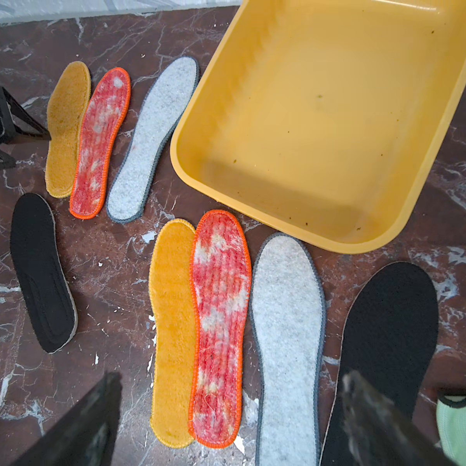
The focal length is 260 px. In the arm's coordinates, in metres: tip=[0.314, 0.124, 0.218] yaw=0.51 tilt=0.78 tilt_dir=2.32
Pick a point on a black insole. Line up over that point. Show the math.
Black insole: at (48, 299)
Spot straight below the gripper: (273, 340)
Gap right in the image ≈ -0.301 m
Gap up in the image ≈ 0.040 m
Image right, in the arm's axes = (cos(yaw), sin(yaw)) = (cos(0.51), sin(0.51)) = (0.873, 0.488)
Image up, in the arm's axes = (-sin(yaw), cos(yaw)) = (-0.488, 0.873)
Move = gap right * image right + gap up * image up = -0.301 * (0.873, 0.488) + 0.040 * (-0.488, 0.873) = (-0.282, -0.112) m
Target = tip + move = (0.314, 0.124) + (-0.282, -0.112) = (0.032, 0.012) m
Length of the move = sqrt((-0.282)^2 + (-0.112)^2) = 0.303 m
Lined up before the move (within 0.02 m)? 0.303 >= 0.02, so no
